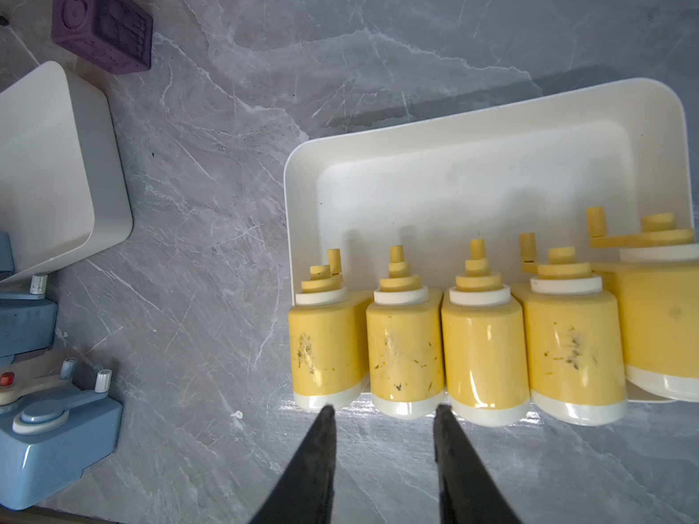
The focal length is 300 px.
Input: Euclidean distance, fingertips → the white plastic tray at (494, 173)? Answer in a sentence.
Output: It measures 0.201m.
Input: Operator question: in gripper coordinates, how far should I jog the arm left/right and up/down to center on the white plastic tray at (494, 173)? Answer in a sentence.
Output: Move 0.085m right and 0.033m up.
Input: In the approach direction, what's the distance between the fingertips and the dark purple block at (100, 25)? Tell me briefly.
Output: 0.282m or so.
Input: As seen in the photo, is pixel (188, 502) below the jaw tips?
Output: Yes.
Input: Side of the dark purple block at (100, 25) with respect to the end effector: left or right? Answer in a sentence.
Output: For the dark purple block at (100, 25), it's left.
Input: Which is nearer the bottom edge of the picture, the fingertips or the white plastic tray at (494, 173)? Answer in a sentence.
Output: The fingertips are closer to the bottom edge than the white plastic tray at (494, 173).
